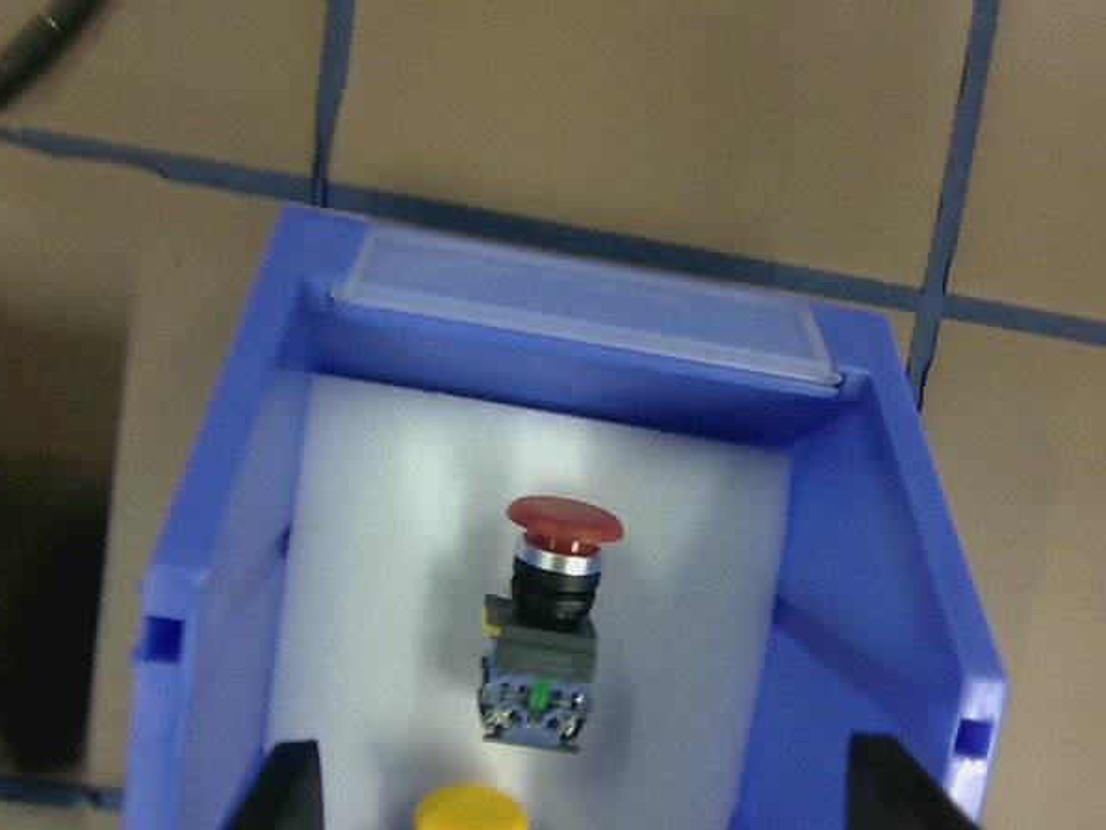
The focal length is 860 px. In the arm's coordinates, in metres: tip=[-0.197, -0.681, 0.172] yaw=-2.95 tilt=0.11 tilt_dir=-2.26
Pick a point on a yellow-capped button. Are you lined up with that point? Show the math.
Yellow-capped button: pixel (464, 821)
Where the gripper would land: (522, 612)
Gap right in the picture ≈ -0.021 m
Gap up in the picture ≈ -0.069 m
Picture right, in the arm's axes = (cos(yaw), sin(yaw)) = (cos(-2.95), sin(-2.95)) = (-0.982, -0.190)
Picture up, in the arm's axes = (-sin(yaw), cos(yaw)) = (0.190, -0.982)
Move = gap right * picture right + gap up * picture up = -0.021 * (-0.982, -0.190) + (-0.069) * (0.190, -0.982) = (0.008, 0.072) m
Target = tip + move = (-0.197, -0.681) + (0.008, 0.072) = (-0.189, -0.609) m
Length of the move = sqrt(0.008^2 + 0.072^2) = 0.072 m
Lined up (within 0.02 m)? 0.072 >= 0.02, so no
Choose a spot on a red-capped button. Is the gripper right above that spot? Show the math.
Red-capped button: pixel (559, 524)
Where the gripper would land: (522, 612)
Gap right in the picture ≈ 0.012 m
Gap up in the picture ≈ 0.029 m
Picture right, in the arm's axes = (cos(yaw), sin(yaw)) = (cos(-2.95), sin(-2.95)) = (-0.982, -0.190)
Picture up, in the arm's axes = (-sin(yaw), cos(yaw)) = (0.190, -0.982)
Move = gap right * picture right + gap up * picture up = 0.012 * (-0.982, -0.190) + 0.029 * (0.190, -0.982) = (-0.006, -0.031) m
Target = tip + move = (-0.197, -0.681) + (-0.006, -0.031) = (-0.203, -0.712) m
Length of the move = sqrt((-0.006)^2 + (-0.031)^2) = 0.032 m
Lined up (within 0.02 m)? 0.032 >= 0.02, so no
